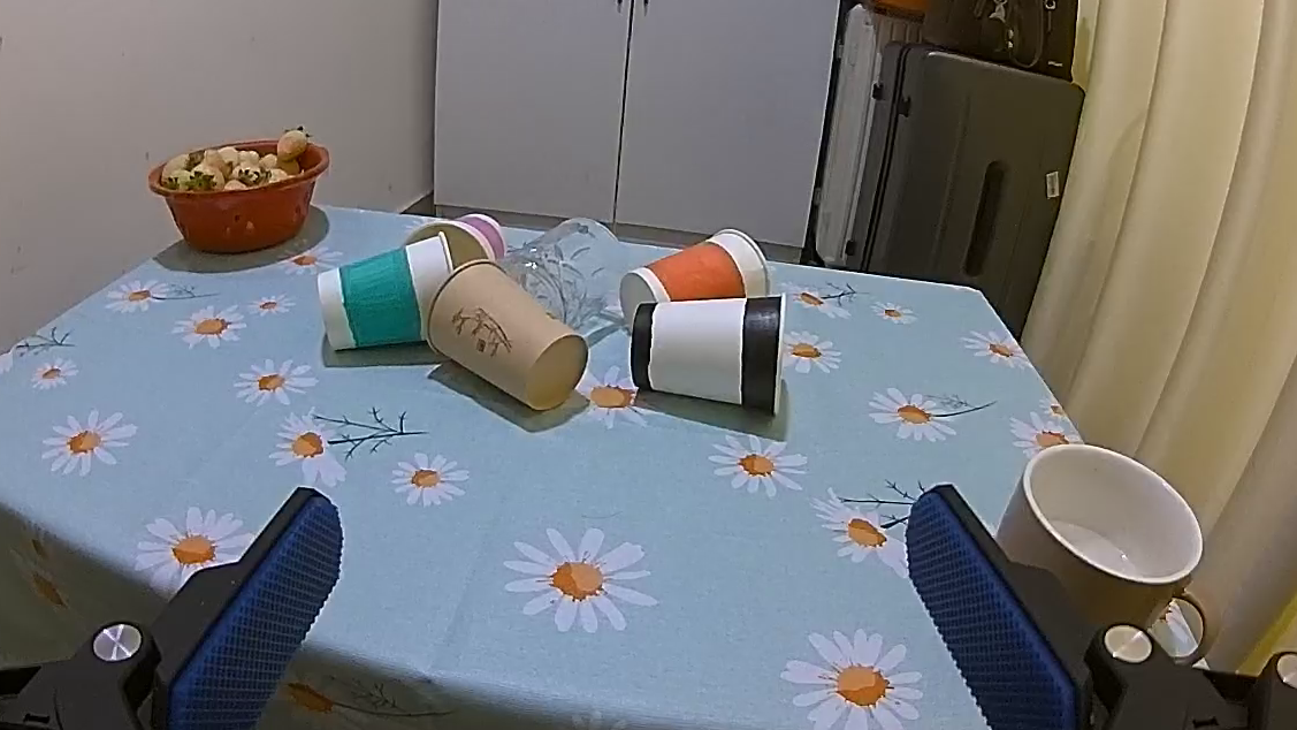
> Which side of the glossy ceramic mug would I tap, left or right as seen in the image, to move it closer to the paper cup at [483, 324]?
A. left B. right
B
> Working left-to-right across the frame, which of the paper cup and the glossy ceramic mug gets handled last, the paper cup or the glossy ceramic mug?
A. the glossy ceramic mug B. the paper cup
A
